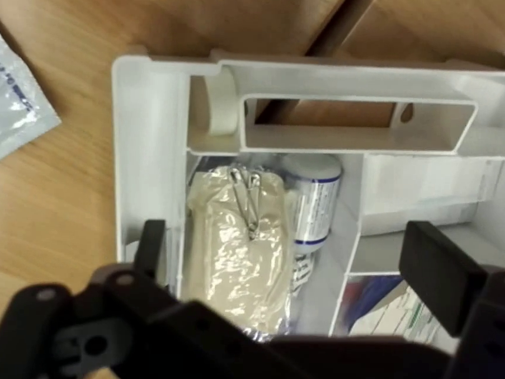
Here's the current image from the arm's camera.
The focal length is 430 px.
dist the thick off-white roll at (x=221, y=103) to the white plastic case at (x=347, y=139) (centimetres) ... 7.7
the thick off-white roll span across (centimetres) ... 1.4
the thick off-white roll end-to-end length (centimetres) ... 3.0
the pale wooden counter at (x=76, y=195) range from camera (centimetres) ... 25.1
